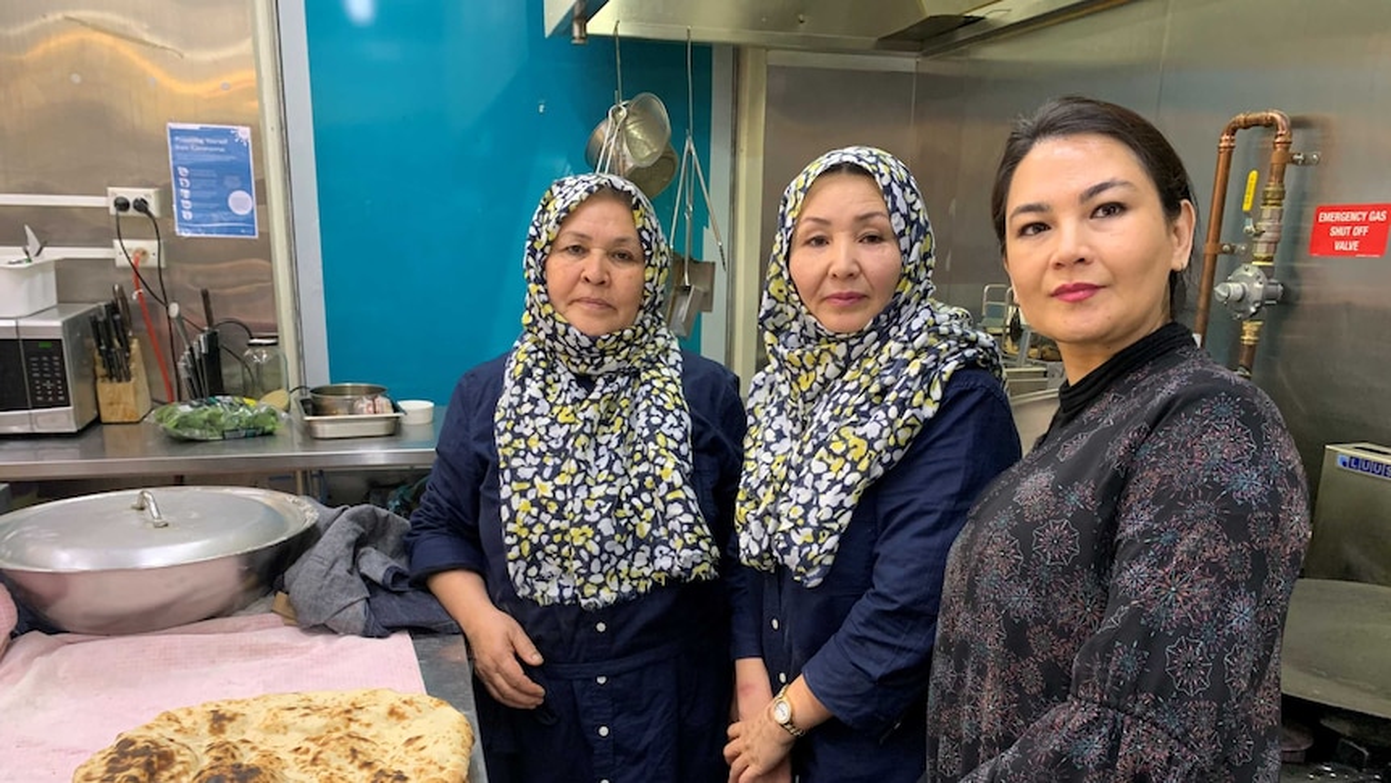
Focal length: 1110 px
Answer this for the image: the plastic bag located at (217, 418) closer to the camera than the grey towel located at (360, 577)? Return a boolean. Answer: false
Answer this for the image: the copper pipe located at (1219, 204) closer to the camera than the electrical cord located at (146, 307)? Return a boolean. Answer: true
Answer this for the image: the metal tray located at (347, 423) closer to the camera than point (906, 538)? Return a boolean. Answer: false
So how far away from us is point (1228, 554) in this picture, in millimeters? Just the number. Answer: 1170
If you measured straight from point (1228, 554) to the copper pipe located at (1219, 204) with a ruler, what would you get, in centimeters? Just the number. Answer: 131.2
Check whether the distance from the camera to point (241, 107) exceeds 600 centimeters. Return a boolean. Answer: false
